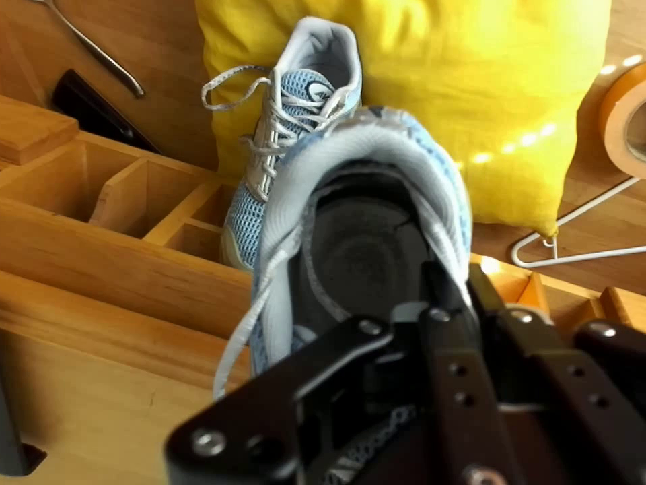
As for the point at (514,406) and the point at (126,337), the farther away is the point at (126,337).
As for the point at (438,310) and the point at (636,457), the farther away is the point at (438,310).
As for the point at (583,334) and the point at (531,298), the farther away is the point at (531,298).
